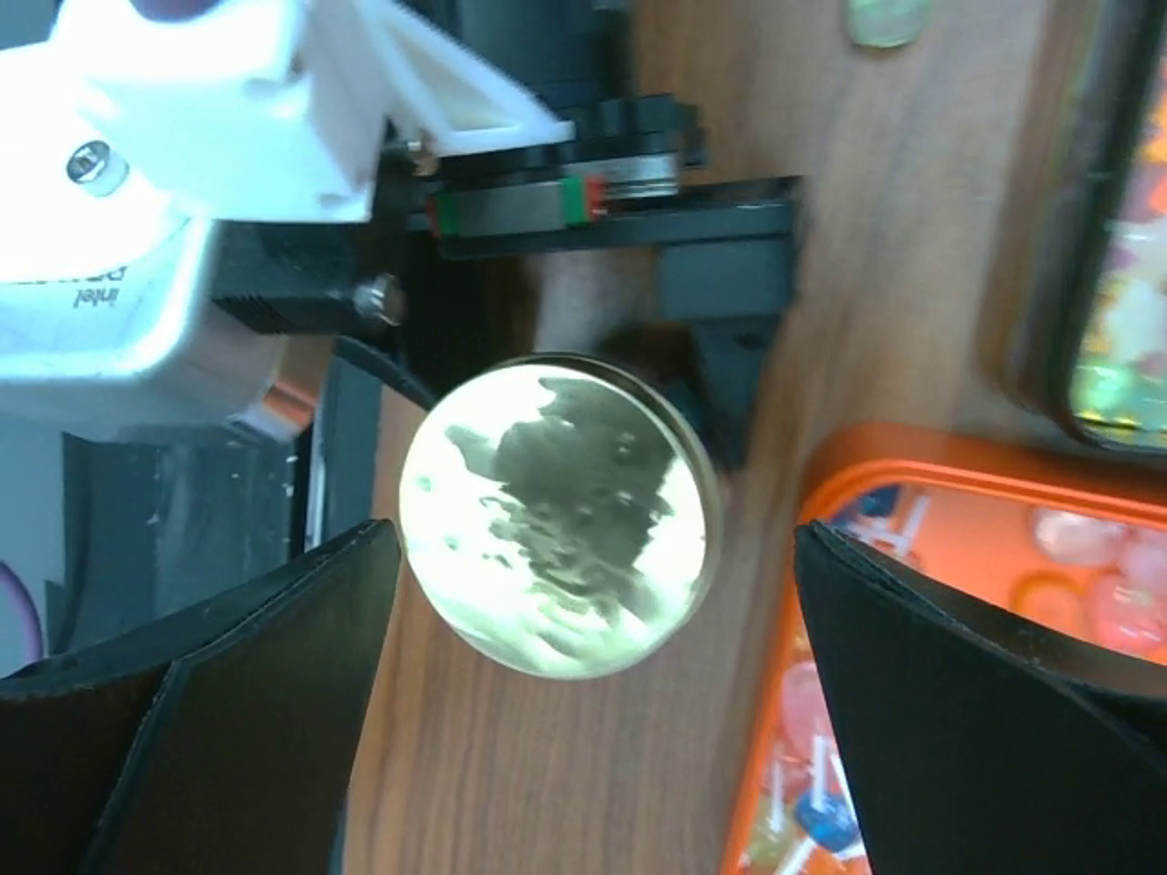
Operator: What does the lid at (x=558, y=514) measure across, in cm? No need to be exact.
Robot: Approx. 8cm
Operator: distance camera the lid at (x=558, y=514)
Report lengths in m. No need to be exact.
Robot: Approx. 0.18m
